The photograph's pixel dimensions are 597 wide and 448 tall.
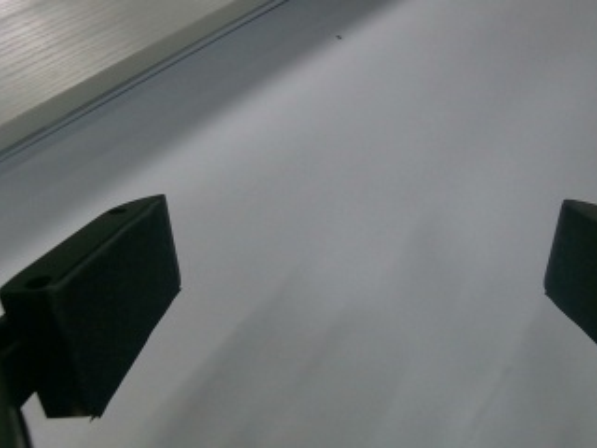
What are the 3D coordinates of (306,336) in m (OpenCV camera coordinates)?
(0.003, 0.036, 0.129)

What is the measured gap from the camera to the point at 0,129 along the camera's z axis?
6.49 inches

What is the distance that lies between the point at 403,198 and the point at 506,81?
0.309ft

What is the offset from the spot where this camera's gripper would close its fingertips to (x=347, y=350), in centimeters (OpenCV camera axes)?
(0.1, 4.4, 1.9)

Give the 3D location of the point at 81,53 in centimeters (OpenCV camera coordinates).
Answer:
(-9.5, -7.5, 18.7)

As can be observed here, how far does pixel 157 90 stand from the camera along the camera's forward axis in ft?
0.64

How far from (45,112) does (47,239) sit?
5.5 centimetres

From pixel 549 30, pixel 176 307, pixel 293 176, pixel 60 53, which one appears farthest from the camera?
pixel 549 30

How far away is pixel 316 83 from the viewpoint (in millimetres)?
194

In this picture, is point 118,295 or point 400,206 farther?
point 400,206

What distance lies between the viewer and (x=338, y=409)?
0.12 m

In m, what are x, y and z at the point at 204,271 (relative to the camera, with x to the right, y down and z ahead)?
(-0.032, 0.016, 0.143)

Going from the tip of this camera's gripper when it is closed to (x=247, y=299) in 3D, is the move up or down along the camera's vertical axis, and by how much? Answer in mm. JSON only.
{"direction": "down", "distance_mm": 30}

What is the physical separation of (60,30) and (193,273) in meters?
0.14

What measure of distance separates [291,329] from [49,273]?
78mm

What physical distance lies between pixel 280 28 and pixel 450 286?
16.3cm

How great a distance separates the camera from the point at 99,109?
188mm

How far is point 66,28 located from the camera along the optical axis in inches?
7.73

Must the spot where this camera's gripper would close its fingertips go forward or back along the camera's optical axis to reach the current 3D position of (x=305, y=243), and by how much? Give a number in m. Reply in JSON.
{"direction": "forward", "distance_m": 0.041}

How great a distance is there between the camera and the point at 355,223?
0.496 feet

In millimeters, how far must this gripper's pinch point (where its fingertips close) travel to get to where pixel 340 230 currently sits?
43

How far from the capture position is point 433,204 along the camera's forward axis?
15.4cm

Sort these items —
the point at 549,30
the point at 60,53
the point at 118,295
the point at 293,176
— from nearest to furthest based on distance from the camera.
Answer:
1. the point at 118,295
2. the point at 293,176
3. the point at 60,53
4. the point at 549,30

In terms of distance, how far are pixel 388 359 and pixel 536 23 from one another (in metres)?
0.21

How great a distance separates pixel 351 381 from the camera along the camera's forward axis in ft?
0.40

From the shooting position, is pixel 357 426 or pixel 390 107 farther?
pixel 390 107

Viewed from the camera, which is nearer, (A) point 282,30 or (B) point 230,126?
(B) point 230,126
